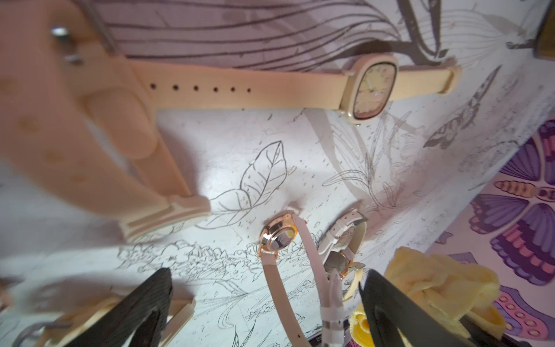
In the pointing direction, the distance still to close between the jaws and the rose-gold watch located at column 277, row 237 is 4 cm.
